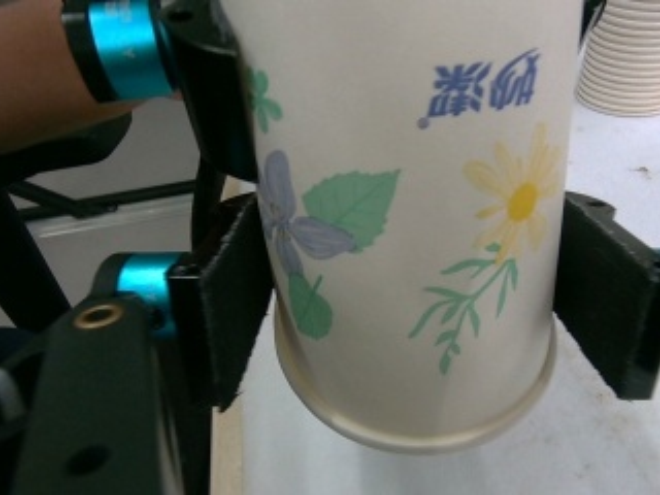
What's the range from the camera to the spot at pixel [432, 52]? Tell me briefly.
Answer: 56 millimetres from the camera.
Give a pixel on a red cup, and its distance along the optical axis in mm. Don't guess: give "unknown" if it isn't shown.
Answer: unknown
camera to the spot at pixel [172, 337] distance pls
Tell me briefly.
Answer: The depth is 78 millimetres.
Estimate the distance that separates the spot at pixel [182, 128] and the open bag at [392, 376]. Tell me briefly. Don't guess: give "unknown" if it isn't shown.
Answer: unknown
